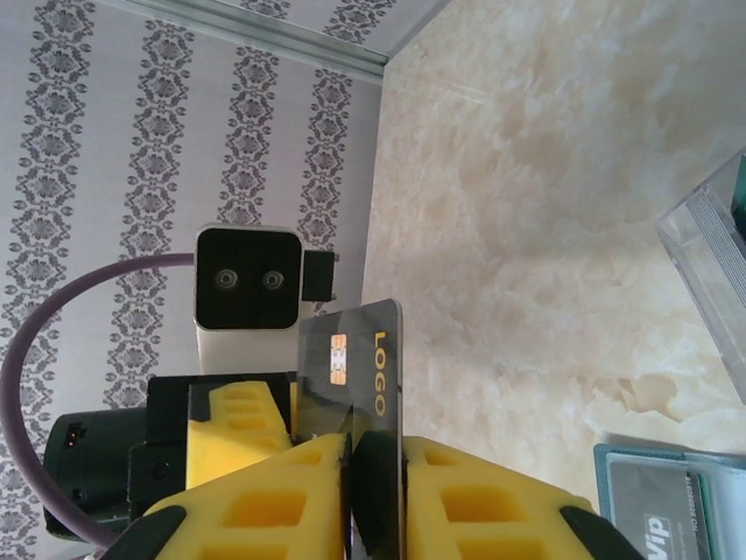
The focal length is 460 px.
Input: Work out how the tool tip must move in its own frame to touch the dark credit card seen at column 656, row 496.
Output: Right by 168 mm, down by 157 mm, forward by 118 mm.
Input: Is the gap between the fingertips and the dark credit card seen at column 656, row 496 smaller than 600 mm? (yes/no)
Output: Yes.
